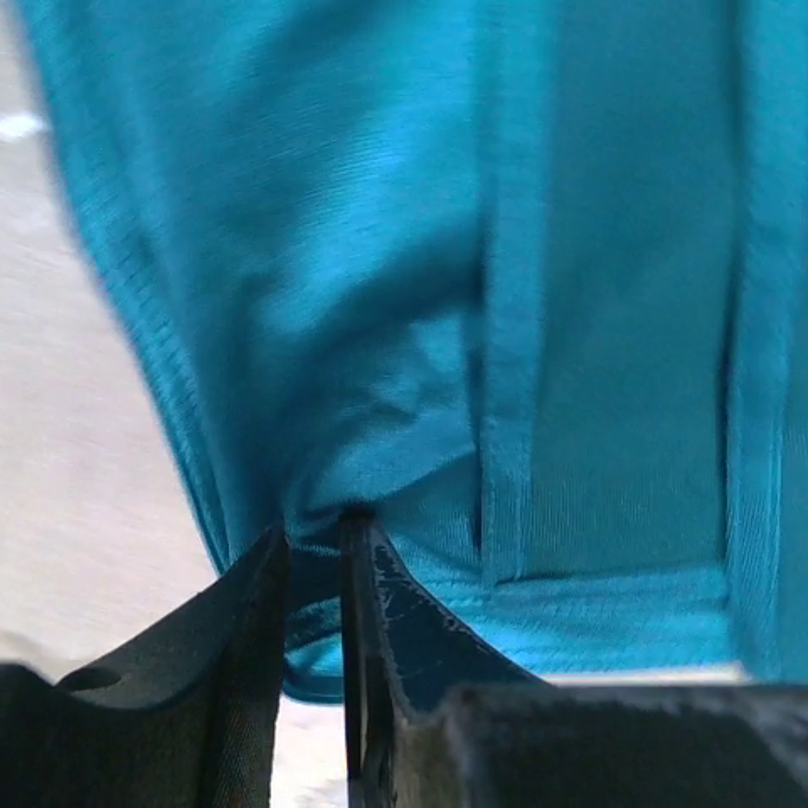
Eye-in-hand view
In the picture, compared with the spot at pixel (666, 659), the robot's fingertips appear higher.
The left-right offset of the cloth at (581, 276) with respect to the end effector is 4.4 centimetres to the right.
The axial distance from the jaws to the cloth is 1.6 centimetres.
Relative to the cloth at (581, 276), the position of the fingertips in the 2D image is lower.
